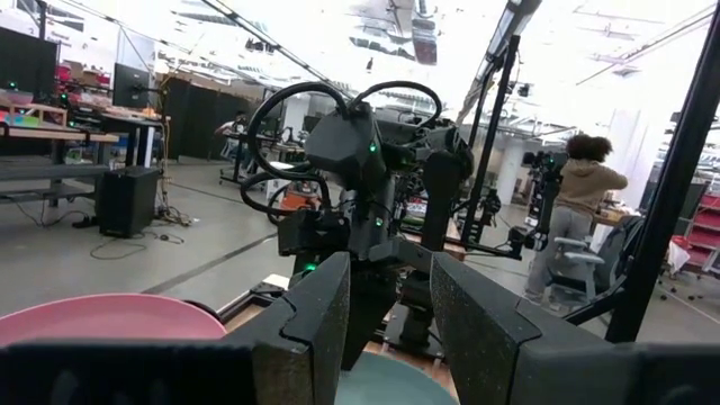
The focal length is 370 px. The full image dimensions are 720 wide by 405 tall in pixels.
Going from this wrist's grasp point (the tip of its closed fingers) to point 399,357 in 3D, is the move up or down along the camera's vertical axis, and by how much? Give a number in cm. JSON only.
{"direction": "down", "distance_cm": 28.3}

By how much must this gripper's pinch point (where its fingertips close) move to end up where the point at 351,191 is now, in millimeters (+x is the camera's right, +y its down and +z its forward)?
(-21, -33, 256)

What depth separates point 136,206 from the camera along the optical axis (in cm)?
336.7

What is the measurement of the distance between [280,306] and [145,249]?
3626mm

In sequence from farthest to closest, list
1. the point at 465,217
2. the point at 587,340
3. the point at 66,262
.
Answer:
the point at 66,262
the point at 465,217
the point at 587,340

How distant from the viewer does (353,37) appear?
5470mm

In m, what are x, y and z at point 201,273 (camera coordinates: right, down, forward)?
(-1.285, 0.549, 2.909)

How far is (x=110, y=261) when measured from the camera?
278.8 cm

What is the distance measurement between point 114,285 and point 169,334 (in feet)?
8.73

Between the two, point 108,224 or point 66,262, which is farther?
point 108,224

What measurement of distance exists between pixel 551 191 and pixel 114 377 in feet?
6.12

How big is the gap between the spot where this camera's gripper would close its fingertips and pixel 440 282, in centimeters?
1.8

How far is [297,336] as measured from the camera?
0.06 meters

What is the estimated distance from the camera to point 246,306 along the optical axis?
31.48 inches

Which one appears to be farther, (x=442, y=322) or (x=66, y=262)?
(x=66, y=262)

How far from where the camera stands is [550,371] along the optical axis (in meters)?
0.05

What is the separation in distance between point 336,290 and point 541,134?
19.727 ft

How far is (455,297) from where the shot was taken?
83 mm

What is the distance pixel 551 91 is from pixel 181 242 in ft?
17.17

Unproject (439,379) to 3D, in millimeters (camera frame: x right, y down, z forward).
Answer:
(145, 329, 684)

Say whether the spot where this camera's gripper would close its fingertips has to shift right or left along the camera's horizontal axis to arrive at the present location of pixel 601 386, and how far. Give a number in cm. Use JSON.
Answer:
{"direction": "right", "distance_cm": 1.8}

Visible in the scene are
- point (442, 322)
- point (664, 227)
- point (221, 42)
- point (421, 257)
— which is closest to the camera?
point (442, 322)

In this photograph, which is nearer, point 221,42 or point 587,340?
point 587,340

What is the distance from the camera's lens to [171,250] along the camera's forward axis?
3.24 m

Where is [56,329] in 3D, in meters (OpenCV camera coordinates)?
(-0.262, 0.106, 0.309)

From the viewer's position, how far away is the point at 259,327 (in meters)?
0.06

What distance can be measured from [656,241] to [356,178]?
2.043ft
